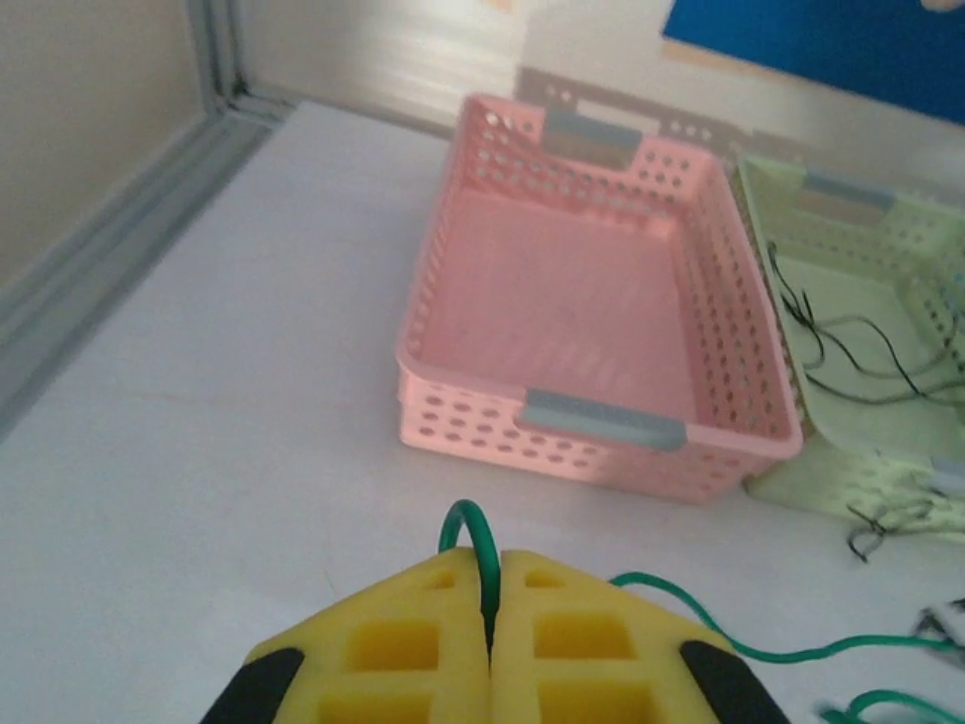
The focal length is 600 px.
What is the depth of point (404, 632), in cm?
7.2
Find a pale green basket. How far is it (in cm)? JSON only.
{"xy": [876, 255], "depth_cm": 52.4}
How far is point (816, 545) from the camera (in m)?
0.355
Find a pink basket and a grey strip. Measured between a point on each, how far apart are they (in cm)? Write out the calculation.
Pink basket: pixel (591, 340), depth ~ 42.6 cm
Grey strip: pixel (551, 411), depth ~ 27.6 cm
Difference in the image plane ~ 6.0 cm
Depth difference = 42.6 - 27.6 = 15.0 cm
Distance = sqrt(difference in the image plane**2 + depth difference**2) = sqrt(6.0**2 + 15.0**2) = 16.2 cm
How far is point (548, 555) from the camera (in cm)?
31.9
